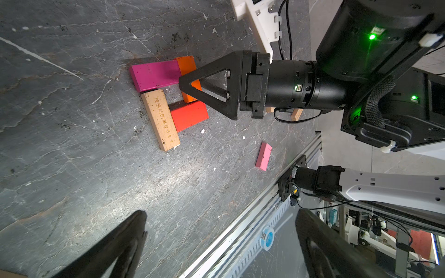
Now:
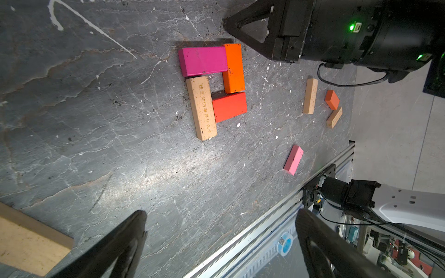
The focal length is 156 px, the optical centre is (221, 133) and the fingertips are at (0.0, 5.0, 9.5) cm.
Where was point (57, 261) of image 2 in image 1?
out of view
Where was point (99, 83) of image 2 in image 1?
[43, 109]
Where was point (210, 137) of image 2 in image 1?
[173, 146]
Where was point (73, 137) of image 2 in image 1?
[16, 167]
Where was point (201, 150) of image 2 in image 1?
[166, 161]
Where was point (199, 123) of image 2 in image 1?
[159, 134]
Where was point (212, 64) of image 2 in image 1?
[166, 77]
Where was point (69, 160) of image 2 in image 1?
[14, 193]
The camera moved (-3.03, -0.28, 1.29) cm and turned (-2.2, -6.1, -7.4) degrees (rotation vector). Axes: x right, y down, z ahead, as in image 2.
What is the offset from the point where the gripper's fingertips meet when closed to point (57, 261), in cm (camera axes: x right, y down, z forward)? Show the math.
In image 1: out of view, so can't triangulate
Estimated depth ≈ 13.7 cm
Right of the camera ≈ -14.4 cm
Down from the camera ≈ 10.6 cm
From the fingertips = (right, down, depth) − fingertips = (-14.4, 10.6, 13.7) − (0.0, 5.0, 9.5) = (-14.4, 5.6, 4.2) cm
Between the fingers? no
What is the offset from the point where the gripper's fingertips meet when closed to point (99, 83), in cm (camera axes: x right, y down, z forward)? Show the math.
In image 1: (43, 109)
Lens distortion: small
Corrected for the turn = (43, 109) rotated by (2.2, 6.1, 7.4) degrees = (80, 86)
Shift in x = 80 − 99 = -19 px
Pixels from centre = 80 − 221 = -141 px
Depth = (focal length × move right − pixels from centre × move ahead) / shift = (156 × (-3.03) − (-141) × 1.29) / (-19) = (-472.68 − (-181.89)) / (-19) = -290.79 / (-19) = 15.3 cm
Right of the camera ≈ -12.0 cm
Down from the camera ≈ -4.5 cm
From the fingertips = (right, down, depth) − fingertips = (-12.0, -4.5, 15.3) − (0.0, 5.0, 9.5) = (-12.0, -9.5, 5.8) cm
Between the fingers? no
